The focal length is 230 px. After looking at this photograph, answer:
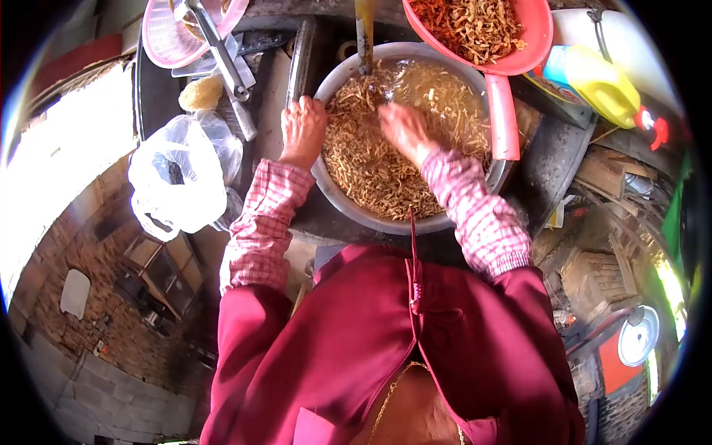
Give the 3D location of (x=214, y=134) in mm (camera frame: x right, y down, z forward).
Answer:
(-290, -205, 409)

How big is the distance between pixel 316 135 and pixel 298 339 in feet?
0.946

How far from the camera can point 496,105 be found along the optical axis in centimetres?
19.8

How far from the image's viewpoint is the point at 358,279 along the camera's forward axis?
26.9 cm

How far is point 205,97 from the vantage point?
1.178 ft

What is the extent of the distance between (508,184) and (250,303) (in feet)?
2.106

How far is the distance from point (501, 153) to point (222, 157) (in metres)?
0.502

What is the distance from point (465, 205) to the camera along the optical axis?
0.301 metres

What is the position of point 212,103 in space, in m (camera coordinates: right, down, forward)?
(-0.301, -0.279, 0.390)

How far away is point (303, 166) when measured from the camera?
0.350m

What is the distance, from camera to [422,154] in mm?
352

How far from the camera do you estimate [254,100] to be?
1.372 ft

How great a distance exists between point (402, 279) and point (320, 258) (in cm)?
31.3

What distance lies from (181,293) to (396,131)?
1.952m

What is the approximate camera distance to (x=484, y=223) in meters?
0.268

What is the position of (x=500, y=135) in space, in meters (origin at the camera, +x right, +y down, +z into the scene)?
(0.178, -0.108, 0.207)

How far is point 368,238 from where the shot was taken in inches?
21.48
